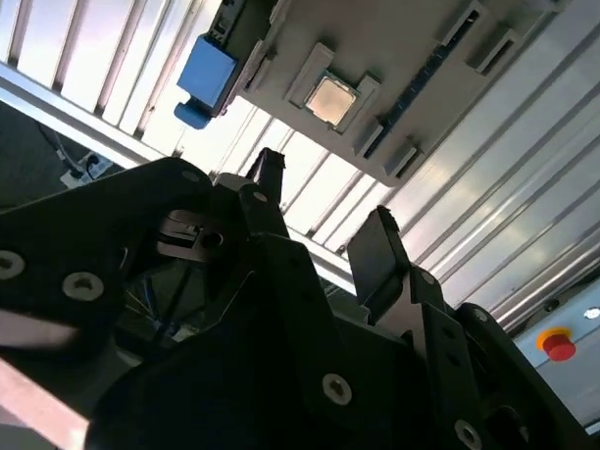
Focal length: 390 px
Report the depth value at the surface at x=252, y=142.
37.1 cm
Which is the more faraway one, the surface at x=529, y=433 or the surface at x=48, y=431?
the surface at x=529, y=433
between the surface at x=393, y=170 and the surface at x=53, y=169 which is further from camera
the surface at x=53, y=169
